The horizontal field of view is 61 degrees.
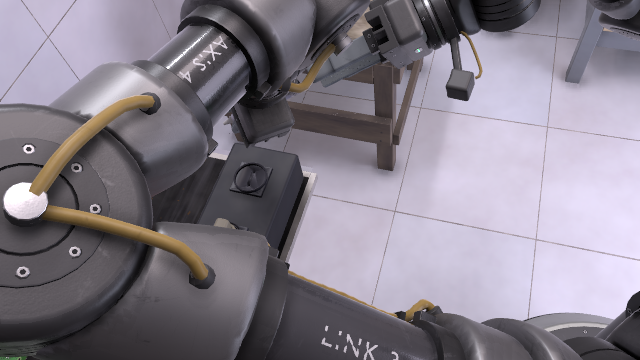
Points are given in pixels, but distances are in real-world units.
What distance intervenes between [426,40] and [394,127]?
94.9cm

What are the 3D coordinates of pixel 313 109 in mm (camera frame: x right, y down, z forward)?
(-18, -196, 1500)

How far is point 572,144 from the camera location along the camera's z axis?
1.658 m

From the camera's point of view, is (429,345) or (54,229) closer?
(54,229)

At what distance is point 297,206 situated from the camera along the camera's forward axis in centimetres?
76.8

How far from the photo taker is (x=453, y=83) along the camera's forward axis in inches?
21.76

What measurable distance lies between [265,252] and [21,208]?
0.345 feet

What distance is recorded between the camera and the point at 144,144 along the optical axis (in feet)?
0.826

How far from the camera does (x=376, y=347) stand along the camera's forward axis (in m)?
0.276

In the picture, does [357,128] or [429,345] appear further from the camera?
[357,128]

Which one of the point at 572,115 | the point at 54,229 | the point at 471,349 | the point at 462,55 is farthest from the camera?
the point at 462,55

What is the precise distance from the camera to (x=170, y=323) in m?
0.226

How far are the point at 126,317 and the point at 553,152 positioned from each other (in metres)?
1.641

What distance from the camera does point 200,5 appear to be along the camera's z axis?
32.1cm

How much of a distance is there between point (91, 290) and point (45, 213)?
0.035 meters

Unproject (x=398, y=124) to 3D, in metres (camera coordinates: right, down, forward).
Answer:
(0.222, -0.157, 1.526)

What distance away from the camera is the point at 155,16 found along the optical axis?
179.5cm

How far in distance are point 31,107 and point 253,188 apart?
489mm

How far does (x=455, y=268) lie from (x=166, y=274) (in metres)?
1.357

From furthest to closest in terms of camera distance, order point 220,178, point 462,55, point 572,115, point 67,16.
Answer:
1. point 462,55
2. point 572,115
3. point 67,16
4. point 220,178

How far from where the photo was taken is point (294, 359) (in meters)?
0.259

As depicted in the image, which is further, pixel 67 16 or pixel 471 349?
pixel 67 16

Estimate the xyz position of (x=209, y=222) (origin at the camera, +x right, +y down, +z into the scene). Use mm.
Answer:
(-143, 55, 699)
